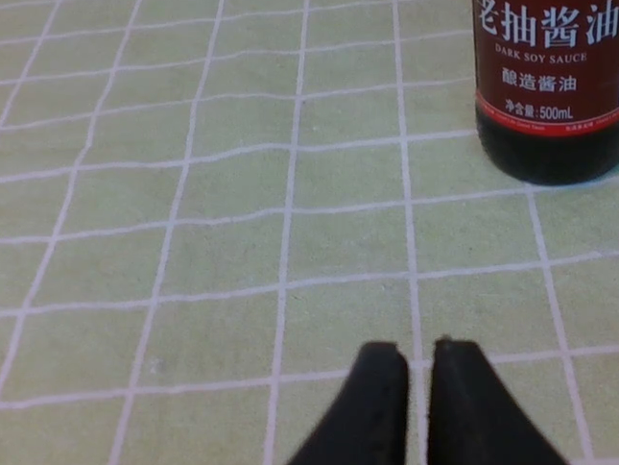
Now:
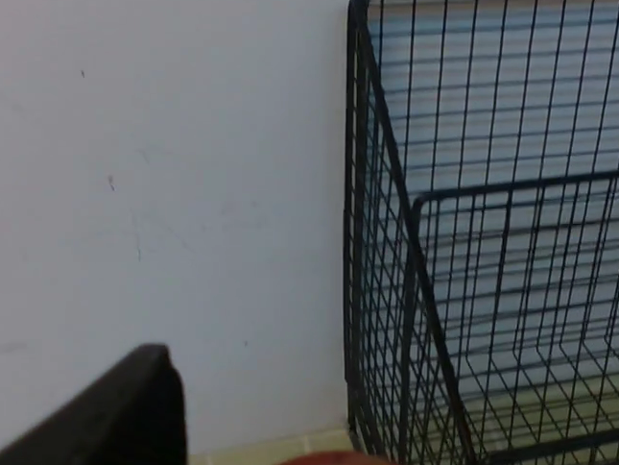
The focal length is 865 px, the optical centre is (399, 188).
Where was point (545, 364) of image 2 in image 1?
out of view
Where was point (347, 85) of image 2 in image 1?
out of view
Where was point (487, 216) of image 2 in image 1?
out of view
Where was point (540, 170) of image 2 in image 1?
out of view
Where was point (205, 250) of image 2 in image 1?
out of view
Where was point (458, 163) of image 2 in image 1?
out of view
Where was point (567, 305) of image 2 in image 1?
out of view
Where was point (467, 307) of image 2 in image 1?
out of view
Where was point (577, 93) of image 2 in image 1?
out of view
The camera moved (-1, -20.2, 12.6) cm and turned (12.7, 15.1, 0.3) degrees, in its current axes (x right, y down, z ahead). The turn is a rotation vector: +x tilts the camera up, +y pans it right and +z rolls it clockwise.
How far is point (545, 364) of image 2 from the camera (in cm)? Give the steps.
In image 1: out of view, so can't triangulate
Depth: about 48.1 cm
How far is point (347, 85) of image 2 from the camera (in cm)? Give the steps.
In image 1: out of view, so can't triangulate
Depth: about 35.2 cm
